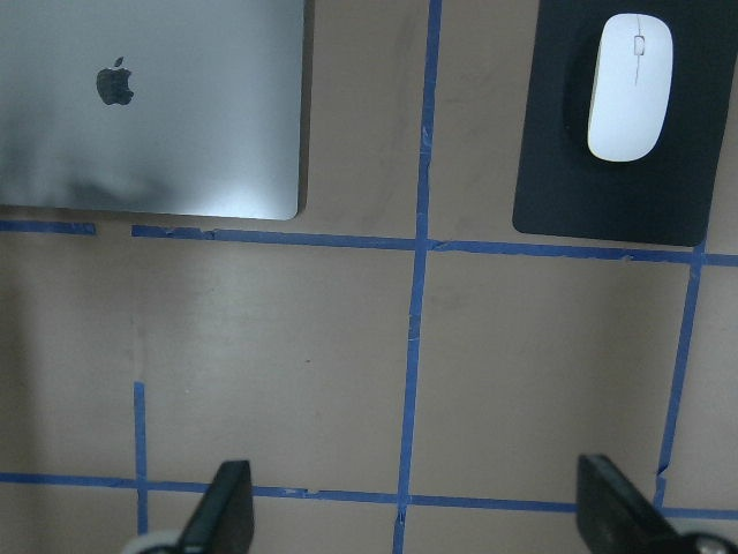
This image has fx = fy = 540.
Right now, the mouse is 377 mm from the gripper tips.
